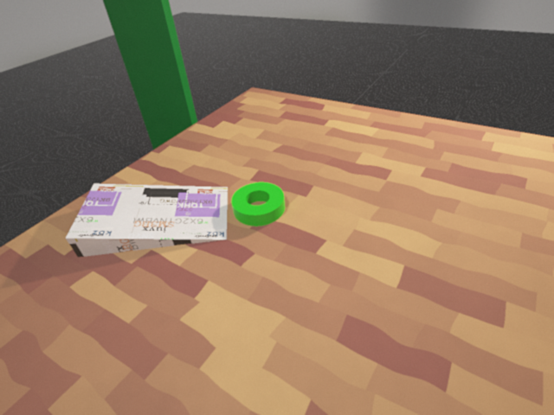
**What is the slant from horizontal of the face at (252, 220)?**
90°

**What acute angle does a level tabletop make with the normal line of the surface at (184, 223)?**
80°

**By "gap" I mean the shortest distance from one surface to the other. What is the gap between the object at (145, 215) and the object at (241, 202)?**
0.01 m

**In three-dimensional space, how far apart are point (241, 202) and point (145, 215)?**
0.12 m

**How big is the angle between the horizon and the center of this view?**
40°

